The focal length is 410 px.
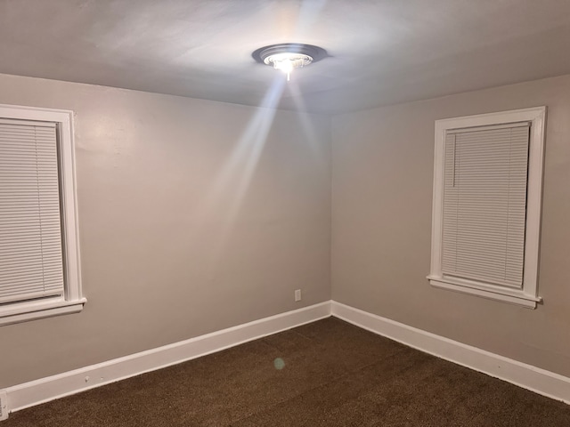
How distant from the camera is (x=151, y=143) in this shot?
3281 mm

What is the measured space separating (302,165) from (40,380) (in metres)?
2.87

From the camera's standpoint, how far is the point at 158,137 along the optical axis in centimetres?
331

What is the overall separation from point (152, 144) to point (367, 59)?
1.83 m

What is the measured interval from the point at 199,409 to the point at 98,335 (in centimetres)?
97

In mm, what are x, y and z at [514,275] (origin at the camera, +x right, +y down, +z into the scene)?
(1721, 465, 3092)

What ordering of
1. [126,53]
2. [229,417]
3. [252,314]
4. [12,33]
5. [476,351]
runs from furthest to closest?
[252,314] > [476,351] > [229,417] > [126,53] > [12,33]

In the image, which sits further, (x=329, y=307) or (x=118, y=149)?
(x=329, y=307)

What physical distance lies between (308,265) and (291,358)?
3.64 ft

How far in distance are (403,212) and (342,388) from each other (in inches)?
65.5

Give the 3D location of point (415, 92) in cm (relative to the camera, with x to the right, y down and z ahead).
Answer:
(102, -96, 324)

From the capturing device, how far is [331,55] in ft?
7.41

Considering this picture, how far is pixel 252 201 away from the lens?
390 cm

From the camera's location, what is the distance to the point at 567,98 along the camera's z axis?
278cm

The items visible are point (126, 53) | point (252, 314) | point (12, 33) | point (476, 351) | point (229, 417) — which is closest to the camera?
point (12, 33)

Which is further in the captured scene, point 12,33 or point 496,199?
point 496,199

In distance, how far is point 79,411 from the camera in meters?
2.78

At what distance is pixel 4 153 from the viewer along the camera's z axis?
2.67 meters

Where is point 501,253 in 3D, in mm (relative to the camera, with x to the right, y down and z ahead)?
(1661, 304, 3156)

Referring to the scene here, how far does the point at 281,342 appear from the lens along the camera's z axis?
391 centimetres

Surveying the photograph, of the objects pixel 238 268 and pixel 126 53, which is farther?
pixel 238 268

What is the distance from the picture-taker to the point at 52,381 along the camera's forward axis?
2918 millimetres

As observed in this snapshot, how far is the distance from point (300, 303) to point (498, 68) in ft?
9.33
